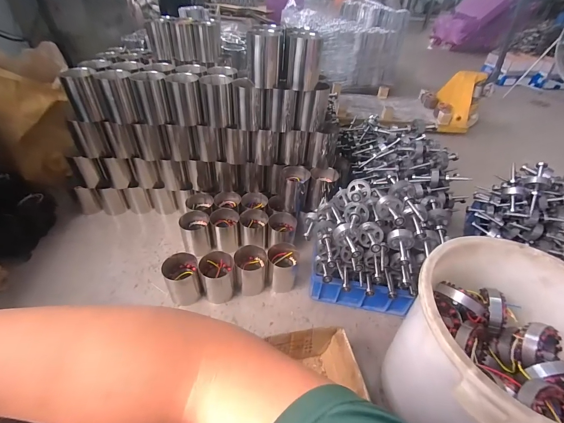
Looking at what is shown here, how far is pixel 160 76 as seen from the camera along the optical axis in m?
1.023

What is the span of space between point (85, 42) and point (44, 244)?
1345mm

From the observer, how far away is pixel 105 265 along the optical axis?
3.763 feet

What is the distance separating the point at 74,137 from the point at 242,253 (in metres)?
0.820

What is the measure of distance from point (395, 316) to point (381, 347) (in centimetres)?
12.7

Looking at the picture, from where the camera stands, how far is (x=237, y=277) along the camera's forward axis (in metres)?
1.029

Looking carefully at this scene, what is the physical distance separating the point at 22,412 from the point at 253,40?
100.1 centimetres

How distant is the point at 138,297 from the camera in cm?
101.6

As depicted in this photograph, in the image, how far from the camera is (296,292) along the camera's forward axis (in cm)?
108.8

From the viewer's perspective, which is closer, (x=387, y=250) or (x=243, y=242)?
(x=387, y=250)

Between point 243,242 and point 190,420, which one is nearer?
point 190,420

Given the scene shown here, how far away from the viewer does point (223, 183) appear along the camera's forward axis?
127.7 centimetres

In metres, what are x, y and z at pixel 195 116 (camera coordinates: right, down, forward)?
(-0.336, -0.367, 1.077)

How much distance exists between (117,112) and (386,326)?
4.168 ft

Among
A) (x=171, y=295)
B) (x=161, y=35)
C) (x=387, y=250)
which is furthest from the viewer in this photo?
(x=161, y=35)

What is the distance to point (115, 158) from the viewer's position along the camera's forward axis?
1.173m

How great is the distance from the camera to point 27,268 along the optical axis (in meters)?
1.100

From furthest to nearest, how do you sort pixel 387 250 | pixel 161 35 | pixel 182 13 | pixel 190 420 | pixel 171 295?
pixel 182 13 > pixel 161 35 > pixel 171 295 > pixel 387 250 > pixel 190 420

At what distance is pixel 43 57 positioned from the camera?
130.8cm

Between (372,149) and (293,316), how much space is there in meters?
0.863

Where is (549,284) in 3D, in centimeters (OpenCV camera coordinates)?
(64.3, 17.5, 66.7)

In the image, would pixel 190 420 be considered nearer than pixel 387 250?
Yes

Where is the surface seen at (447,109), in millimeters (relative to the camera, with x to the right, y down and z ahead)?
(1277, -791, 2148)
